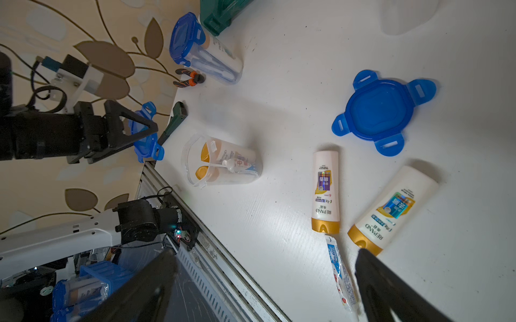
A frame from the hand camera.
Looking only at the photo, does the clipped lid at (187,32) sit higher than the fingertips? Yes.
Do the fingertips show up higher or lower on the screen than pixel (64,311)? Higher.
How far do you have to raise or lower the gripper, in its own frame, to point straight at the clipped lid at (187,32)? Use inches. 5.2 inches up.
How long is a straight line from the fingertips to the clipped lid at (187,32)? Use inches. Approx. 15.4 inches.
